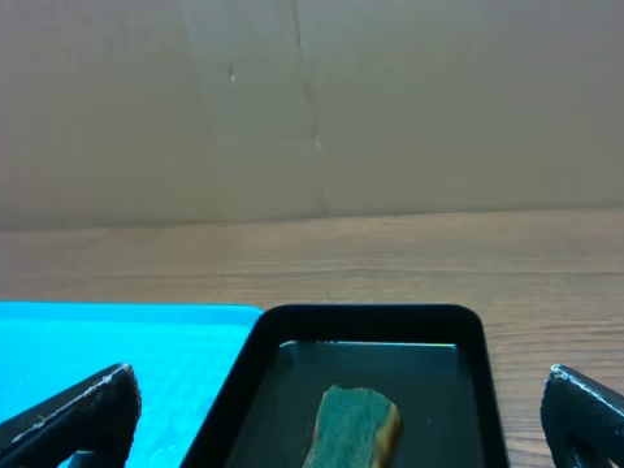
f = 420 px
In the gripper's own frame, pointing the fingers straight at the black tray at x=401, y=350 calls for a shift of 5.3 centimeters to the right and 17.1 centimeters down.
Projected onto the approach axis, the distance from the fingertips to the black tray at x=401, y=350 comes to 21.6 centimeters.
